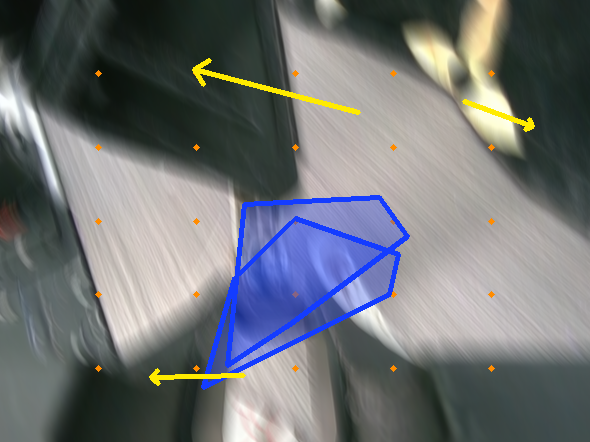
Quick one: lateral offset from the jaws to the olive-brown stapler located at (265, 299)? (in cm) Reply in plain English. For the olive-brown stapler located at (265, 299): 0.2 cm left.
